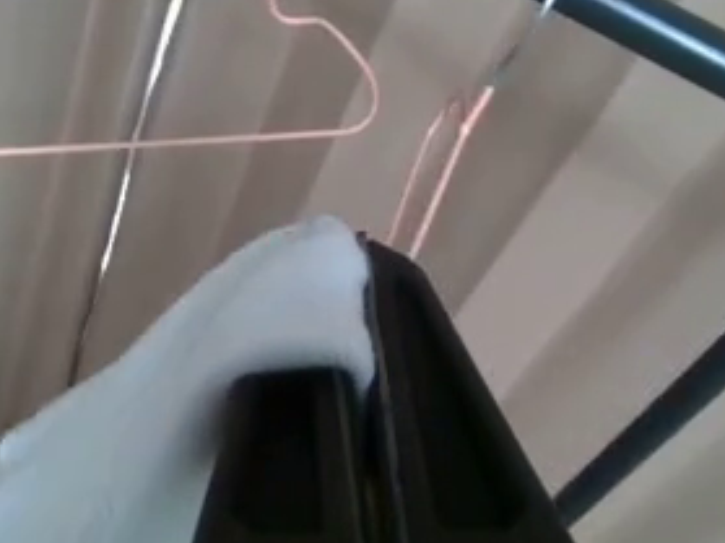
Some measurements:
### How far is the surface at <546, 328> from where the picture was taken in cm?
About 93.1 cm.

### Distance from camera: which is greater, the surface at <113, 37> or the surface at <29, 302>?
The surface at <29, 302>.

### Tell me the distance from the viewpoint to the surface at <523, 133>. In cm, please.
About 81.4 cm.

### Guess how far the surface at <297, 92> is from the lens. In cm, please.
About 85.0 cm.

